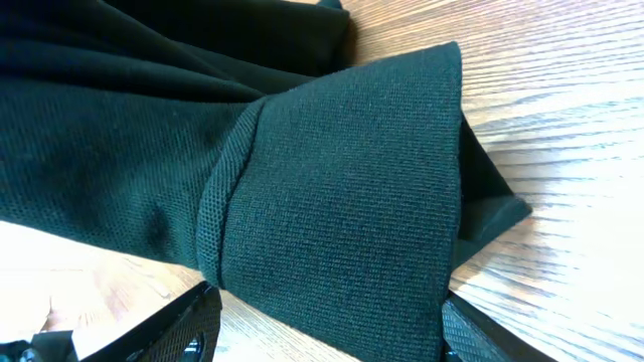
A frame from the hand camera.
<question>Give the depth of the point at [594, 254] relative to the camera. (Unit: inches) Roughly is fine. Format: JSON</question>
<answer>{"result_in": 7}</answer>
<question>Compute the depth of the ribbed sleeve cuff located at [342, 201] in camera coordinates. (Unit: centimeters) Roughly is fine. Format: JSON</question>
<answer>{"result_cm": 9}</answer>
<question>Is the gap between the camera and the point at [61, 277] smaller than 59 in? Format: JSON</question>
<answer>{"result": true}</answer>
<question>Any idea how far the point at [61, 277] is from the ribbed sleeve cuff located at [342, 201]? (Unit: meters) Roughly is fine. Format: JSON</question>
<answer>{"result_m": 1.05}</answer>
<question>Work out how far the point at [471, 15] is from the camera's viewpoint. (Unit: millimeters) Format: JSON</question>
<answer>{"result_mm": 268}</answer>
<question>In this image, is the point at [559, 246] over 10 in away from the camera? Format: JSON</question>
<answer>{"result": false}</answer>
